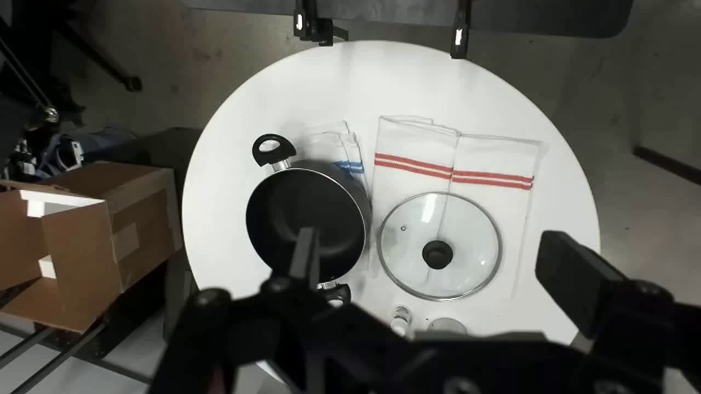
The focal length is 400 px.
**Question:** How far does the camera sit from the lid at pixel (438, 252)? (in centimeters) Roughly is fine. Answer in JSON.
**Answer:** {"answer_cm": 78}

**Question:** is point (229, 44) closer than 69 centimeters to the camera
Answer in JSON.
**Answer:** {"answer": false}

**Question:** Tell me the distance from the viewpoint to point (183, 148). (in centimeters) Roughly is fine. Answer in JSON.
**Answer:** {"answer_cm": 145}

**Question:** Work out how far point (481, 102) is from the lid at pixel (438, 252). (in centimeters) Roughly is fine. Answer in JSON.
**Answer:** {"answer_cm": 29}

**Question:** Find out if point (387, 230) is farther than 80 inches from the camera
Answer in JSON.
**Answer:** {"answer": false}

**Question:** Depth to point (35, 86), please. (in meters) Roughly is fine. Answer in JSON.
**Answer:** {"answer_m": 1.51}

